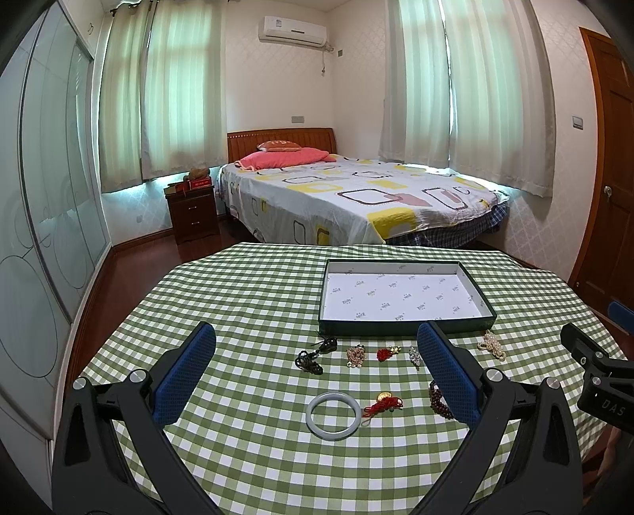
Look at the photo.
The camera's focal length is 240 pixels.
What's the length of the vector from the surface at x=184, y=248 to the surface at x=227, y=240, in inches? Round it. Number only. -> 16
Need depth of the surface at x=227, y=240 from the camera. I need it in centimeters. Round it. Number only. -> 209
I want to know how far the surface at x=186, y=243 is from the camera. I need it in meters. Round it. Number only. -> 2.07
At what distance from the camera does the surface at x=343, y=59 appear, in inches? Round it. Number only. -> 90
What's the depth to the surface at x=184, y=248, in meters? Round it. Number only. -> 1.97
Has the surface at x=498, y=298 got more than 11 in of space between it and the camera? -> yes
